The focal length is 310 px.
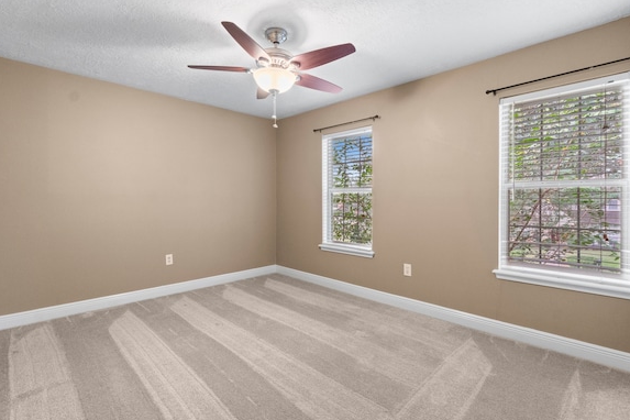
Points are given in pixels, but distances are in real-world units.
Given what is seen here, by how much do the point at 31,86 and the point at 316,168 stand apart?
3.04m

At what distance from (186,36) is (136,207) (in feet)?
6.50

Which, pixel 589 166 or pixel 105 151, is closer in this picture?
pixel 589 166

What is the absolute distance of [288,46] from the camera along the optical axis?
246 cm

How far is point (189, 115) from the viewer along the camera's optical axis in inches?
148

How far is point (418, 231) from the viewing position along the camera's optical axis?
3236mm

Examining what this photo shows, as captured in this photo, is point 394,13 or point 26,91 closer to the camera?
point 394,13

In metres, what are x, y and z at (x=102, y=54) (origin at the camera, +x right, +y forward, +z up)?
(-1.79, 2.53, 1.31)

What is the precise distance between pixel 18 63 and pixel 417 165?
381 cm

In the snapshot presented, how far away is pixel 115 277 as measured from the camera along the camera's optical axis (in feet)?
10.7

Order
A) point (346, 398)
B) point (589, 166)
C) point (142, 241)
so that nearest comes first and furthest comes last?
point (346, 398) < point (589, 166) < point (142, 241)

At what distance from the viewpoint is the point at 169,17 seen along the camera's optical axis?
79.8 inches

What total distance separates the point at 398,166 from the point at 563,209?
4.68ft

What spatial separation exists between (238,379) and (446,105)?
2877 millimetres

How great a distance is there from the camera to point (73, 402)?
5.60 ft

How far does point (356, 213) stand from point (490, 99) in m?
1.85

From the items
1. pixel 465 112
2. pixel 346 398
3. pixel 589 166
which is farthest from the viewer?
pixel 465 112

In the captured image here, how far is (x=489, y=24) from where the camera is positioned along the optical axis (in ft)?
7.23

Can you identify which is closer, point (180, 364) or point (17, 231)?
point (180, 364)

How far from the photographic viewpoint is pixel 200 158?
12.8 feet

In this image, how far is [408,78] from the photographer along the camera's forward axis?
10.4 feet

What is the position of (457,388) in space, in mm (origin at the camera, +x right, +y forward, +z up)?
(863, 1950, -1081)

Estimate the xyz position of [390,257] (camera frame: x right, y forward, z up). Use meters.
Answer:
(0.82, 3.45, -0.52)
